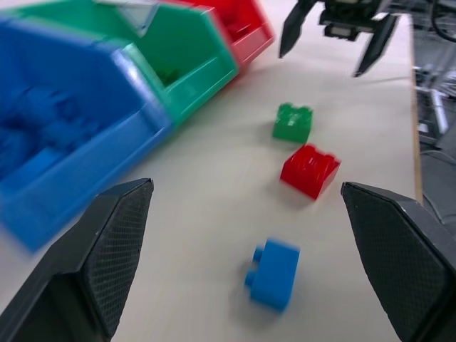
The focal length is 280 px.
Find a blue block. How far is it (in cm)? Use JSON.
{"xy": [269, 283], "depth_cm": 14.9}
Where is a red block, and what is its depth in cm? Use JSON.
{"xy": [309, 170], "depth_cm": 21.1}
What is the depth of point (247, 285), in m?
0.154
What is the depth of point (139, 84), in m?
0.205
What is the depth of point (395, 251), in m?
0.071
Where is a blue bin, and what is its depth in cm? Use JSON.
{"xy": [81, 115], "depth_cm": 24.4}
